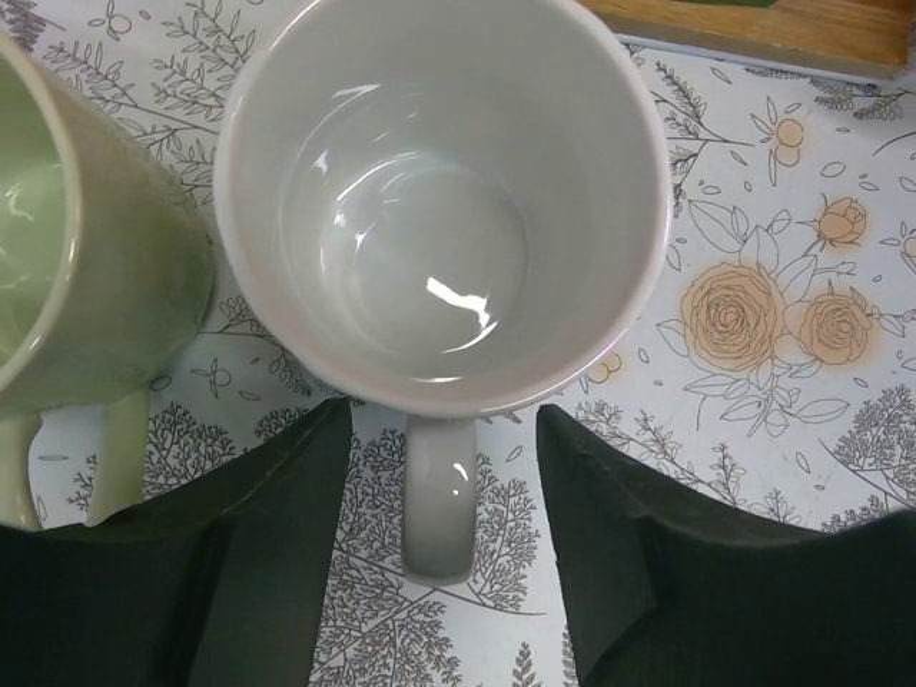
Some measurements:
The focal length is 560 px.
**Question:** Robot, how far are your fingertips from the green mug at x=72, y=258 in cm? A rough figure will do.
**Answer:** 9

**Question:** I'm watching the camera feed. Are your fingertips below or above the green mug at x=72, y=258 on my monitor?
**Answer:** below

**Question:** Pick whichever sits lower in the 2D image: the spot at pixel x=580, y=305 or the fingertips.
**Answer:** the fingertips

